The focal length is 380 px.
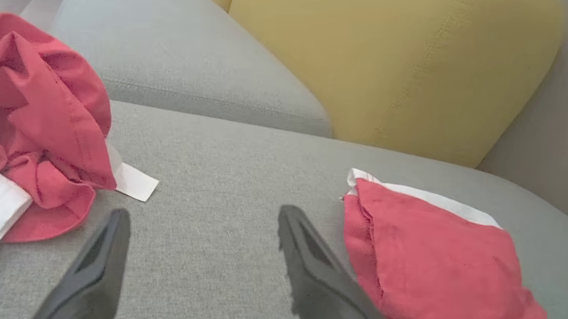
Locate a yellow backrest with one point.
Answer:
(386,38)

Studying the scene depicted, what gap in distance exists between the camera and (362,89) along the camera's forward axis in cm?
80.2

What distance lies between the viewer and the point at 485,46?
72.2cm

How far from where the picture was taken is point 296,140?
1.604 ft

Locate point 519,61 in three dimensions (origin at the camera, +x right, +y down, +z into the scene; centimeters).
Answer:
(41.1, -17.2, 76.7)

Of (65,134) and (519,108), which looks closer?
(65,134)

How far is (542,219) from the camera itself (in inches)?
23.24

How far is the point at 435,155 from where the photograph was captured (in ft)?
2.697

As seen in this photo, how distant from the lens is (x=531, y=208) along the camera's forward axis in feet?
2.044

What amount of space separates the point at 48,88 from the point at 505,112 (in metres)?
0.843

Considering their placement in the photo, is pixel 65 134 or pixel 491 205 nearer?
pixel 65 134

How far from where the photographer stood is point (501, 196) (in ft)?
2.013

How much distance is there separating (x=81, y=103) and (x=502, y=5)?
70.2cm

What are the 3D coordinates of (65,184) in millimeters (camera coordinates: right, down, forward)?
(-128, 14, 203)

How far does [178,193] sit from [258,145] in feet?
0.511

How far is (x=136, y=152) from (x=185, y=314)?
0.168 metres

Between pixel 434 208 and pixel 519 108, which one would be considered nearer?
pixel 434 208

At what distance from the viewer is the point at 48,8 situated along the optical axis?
1.846 meters
